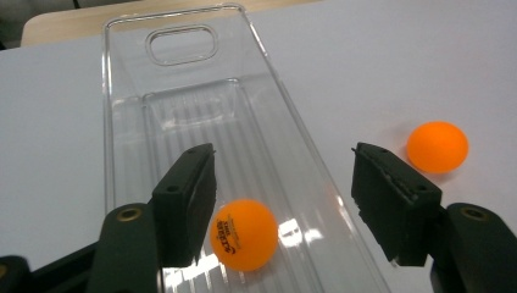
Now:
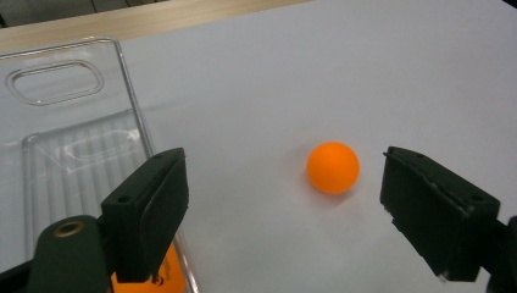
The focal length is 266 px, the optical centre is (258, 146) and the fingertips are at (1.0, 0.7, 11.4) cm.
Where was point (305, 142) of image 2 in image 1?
[408, 119]
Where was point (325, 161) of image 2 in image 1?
[429, 140]
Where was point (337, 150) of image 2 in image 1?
[444, 130]
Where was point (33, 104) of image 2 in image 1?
[159, 64]
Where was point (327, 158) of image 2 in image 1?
[432, 137]
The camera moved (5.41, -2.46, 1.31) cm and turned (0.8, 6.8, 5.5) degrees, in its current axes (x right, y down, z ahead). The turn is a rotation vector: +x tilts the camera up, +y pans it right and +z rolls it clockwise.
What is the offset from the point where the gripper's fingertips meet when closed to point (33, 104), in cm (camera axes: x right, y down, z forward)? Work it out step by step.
Same point in image 1: (159, 64)
Lens distortion: small
Without the rotation = (159, 64) rotated by (-0.8, -6.8, -5.5) degrees = (114, 76)
Parallax in x = 114 − 33 = 81 px
Pixels from centre = 114 − 258 = -144 px
Depth = (focal length × move right − pixels from centre × move ahead) ÷ parallax = (266 × 5.41 − (-144) × 1.31) ÷ 81 = (1439.06 − (-188.64)) ÷ 81 = 1627.7 ÷ 81 = 20.1 cm
Right of the camera ≈ -17.2 cm
Down from the camera ≈ -3.2 cm
Offset = (right, down, depth) − fingertips = (-17.2, -3.2, 20.1) − (1.0, 0.7, 11.4) = (-18.2, -3.9, 8.7) cm
Between the fingers? no
